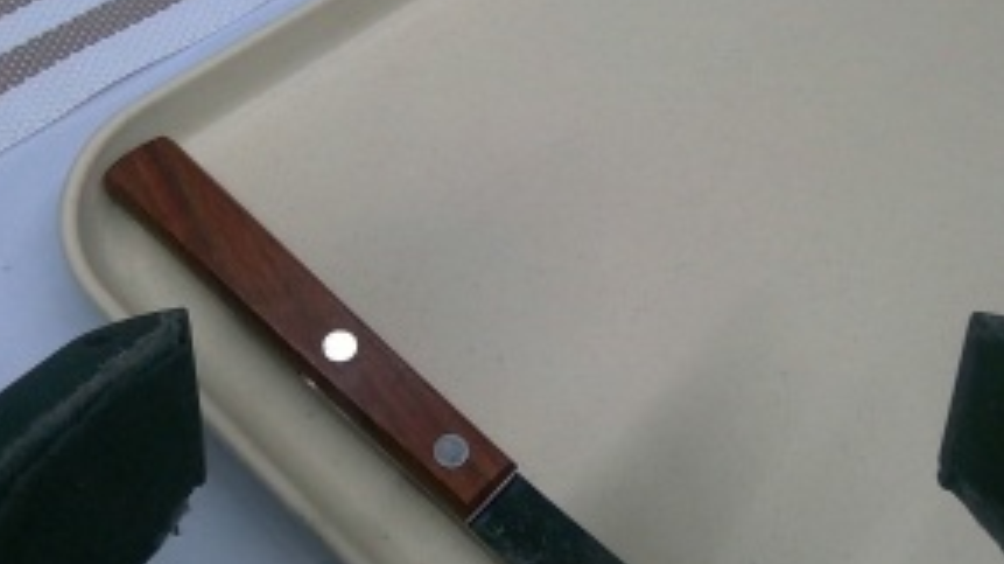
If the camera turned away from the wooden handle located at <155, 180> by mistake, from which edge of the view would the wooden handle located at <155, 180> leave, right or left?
Left
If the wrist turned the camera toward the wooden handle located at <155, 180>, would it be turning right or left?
Left
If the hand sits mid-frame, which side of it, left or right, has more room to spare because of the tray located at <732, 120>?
Left
